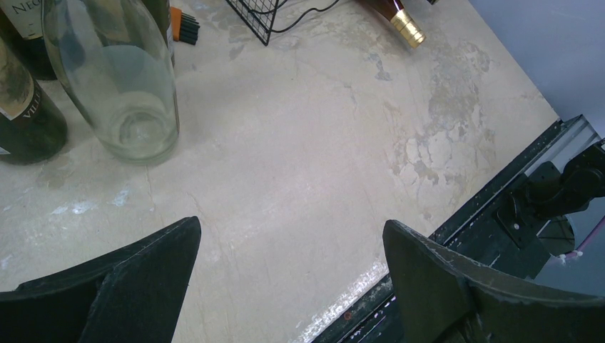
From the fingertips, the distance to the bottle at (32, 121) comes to 0.27 metres.
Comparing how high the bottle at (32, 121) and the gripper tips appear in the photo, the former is higher.
